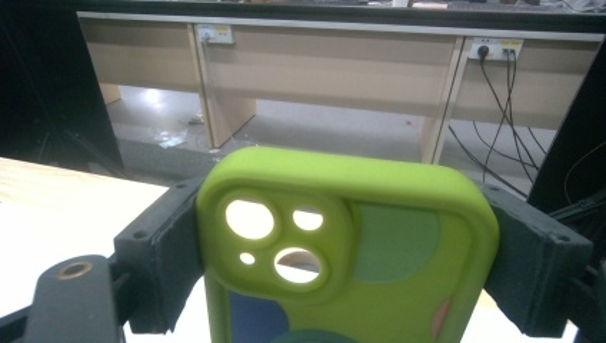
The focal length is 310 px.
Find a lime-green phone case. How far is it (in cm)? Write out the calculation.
Pixel: (350, 240)
Edge pixels: (200, 245), (496, 245)
Span in the image = 496 - 200 = 296 px
Physical span ~ 7.6 cm
Depth = focal length * physical span / span in the image = 310 * 7.6 / 296 = 8.0 cm
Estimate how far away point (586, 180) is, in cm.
101.6
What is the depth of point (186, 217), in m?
0.077
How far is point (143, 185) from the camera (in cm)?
41.3
